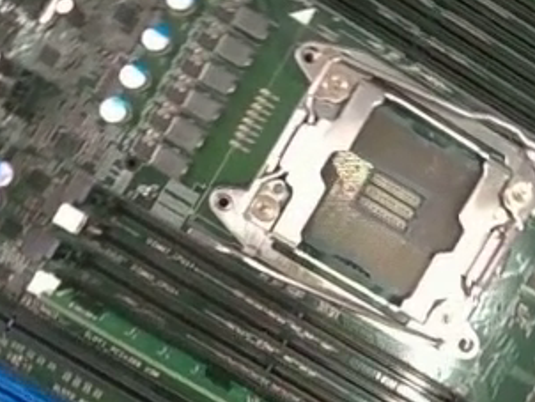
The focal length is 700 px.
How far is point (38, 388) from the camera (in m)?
0.229
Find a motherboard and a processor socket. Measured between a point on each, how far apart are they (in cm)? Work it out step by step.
Motherboard: pixel (289, 151), depth ≈ 22.6 cm
Processor socket: pixel (392, 197), depth ≈ 23.1 cm
Gap across the image ≈ 3.7 cm
Depth gap = 23.1 - 22.6 = 0.5 cm
Distance = sqrt(gap across the image^2 + depth gap^2) = sqrt(3.7^2 + 0.5^2) = 3.7 cm
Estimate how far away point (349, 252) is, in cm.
23.0
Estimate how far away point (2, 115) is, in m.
0.228
